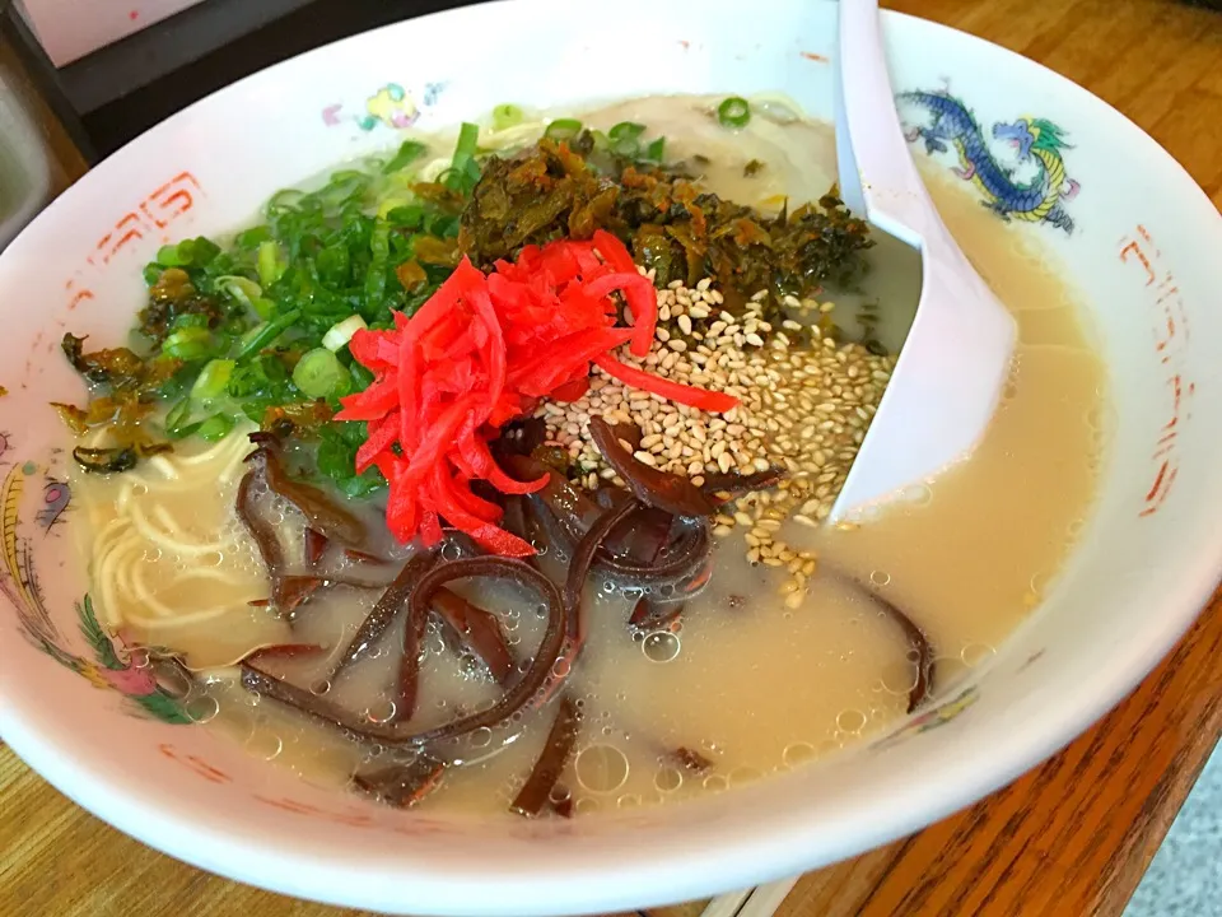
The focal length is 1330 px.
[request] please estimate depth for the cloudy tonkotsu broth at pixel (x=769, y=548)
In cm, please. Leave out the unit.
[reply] 22.0
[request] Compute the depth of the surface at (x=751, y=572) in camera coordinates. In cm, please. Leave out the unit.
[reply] 22.0
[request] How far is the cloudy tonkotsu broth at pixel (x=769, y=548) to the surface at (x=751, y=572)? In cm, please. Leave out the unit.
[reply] 0.5
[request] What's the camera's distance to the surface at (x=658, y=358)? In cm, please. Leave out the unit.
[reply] 23.7
